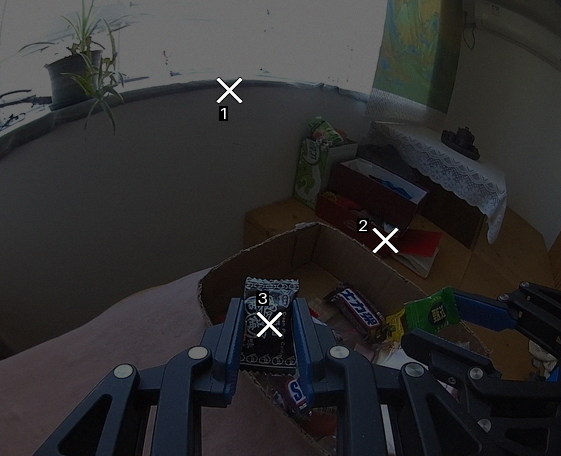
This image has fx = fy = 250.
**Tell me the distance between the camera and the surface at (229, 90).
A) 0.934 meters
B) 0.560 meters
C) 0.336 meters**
B

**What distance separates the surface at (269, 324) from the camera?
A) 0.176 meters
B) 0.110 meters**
B

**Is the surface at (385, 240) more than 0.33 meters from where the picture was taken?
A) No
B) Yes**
B

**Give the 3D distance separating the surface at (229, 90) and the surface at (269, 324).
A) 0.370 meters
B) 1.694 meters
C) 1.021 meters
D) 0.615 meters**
D

